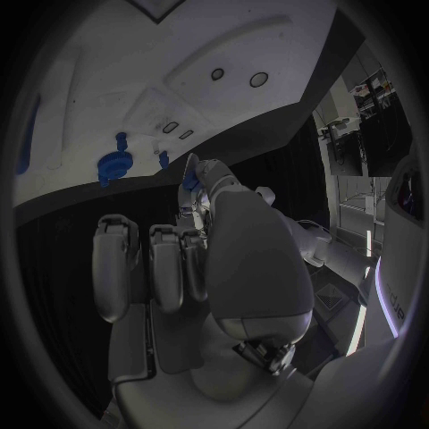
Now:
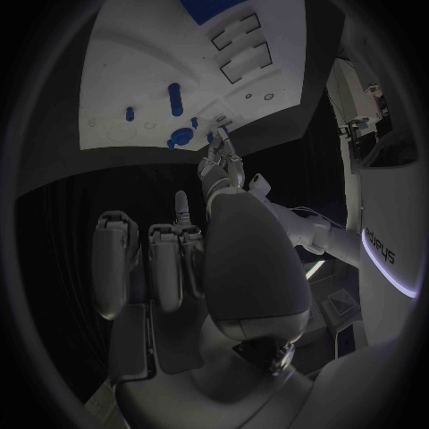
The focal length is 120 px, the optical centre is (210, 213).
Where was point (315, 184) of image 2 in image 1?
[295, 191]
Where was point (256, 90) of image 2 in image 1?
[234, 63]
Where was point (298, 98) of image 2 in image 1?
[299, 93]
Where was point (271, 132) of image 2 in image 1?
[251, 142]
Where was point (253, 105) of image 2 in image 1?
[229, 98]
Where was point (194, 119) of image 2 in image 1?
[121, 136]
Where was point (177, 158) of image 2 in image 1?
[130, 186]
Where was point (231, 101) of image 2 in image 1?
[179, 88]
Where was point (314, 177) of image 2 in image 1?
[294, 184]
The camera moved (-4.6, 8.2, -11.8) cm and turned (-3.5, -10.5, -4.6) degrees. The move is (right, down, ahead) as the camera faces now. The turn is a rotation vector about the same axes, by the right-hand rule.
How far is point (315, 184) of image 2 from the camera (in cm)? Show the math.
Match in image 1: (295, 191)
Lens distortion: too large to triangulate
Depth by eye ~ 97.1 cm
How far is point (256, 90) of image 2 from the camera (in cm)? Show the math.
Match in image 1: (234, 63)
Lens distortion: too large to triangulate
Depth by eye ~ 17.5 cm
